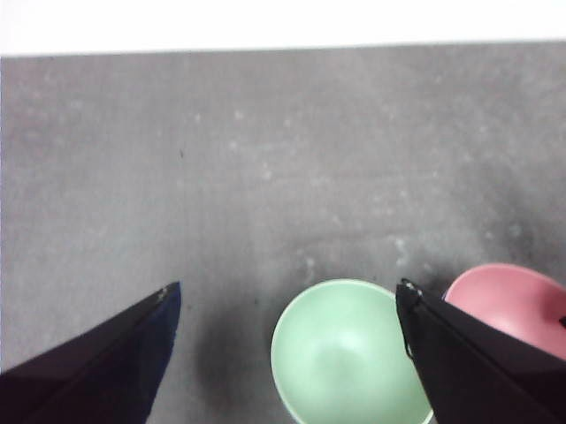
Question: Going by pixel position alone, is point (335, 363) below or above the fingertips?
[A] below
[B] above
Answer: A

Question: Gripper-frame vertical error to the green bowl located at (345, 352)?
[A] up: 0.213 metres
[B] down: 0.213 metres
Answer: B

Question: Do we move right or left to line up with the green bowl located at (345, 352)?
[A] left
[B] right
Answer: B

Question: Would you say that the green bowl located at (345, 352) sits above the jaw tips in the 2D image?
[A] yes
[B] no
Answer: B

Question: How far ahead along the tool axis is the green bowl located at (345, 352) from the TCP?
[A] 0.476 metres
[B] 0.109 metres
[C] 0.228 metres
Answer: C

